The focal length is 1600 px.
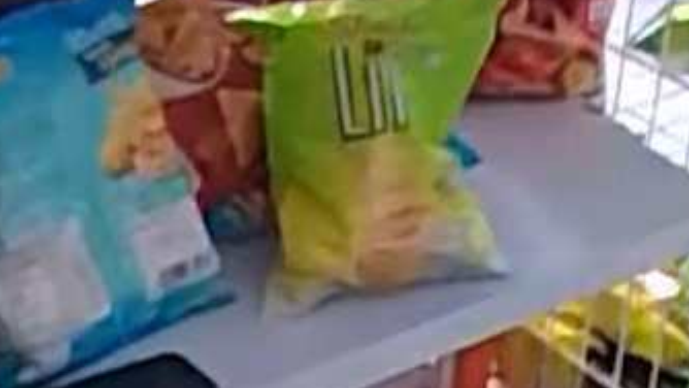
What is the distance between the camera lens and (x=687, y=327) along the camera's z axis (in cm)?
150.6

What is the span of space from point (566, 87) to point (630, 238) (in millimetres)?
233

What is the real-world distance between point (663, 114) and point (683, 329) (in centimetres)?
21.0

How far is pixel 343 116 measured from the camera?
41.29 inches

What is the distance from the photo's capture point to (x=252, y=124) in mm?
1081

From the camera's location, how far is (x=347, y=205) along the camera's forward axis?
100.5 cm

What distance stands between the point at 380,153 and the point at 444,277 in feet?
0.356

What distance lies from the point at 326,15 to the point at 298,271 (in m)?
0.165

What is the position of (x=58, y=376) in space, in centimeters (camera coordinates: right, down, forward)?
(-17.1, 10.9, 95.0)

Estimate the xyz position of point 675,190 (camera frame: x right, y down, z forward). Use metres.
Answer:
(0.243, -0.002, 1.186)

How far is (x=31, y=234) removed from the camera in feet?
3.073

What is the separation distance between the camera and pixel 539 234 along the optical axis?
1.090m

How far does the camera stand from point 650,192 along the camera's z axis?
1178 mm

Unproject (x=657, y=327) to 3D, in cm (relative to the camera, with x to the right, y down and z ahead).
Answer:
(29.4, 12.5, 152.0)

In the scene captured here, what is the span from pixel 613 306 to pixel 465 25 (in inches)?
21.93

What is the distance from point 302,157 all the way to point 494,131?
0.298m

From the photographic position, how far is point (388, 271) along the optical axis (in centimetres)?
102.4

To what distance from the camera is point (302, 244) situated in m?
1.026
